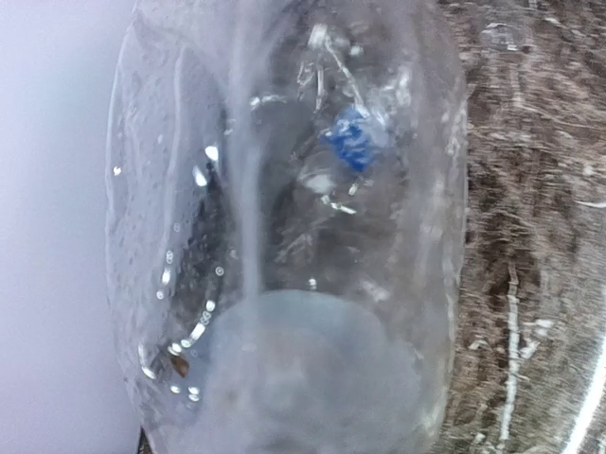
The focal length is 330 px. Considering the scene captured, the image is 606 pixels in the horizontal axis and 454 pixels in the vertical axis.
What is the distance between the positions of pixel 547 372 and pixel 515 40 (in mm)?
390

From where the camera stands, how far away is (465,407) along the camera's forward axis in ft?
0.25

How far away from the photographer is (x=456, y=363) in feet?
0.89

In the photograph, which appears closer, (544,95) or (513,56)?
(544,95)

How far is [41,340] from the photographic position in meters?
0.34

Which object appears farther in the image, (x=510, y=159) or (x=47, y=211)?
(x=47, y=211)

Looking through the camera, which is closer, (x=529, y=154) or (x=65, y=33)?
(x=529, y=154)

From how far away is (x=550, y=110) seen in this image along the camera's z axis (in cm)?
26.8

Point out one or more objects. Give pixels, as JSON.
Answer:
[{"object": "blue cap", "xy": [353, 140]}]

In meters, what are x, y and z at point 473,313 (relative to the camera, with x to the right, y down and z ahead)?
(0.173, 0.083, 0.275)

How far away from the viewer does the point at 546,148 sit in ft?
0.87

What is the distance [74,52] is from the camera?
1.101 feet

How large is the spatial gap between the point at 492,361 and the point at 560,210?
16.2cm

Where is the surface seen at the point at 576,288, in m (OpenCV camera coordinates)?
(0.264, 0.056, 0.222)

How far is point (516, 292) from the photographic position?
256mm

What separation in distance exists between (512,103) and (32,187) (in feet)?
1.97

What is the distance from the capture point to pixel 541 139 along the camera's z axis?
0.27 meters

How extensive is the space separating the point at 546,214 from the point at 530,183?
3.7 cm
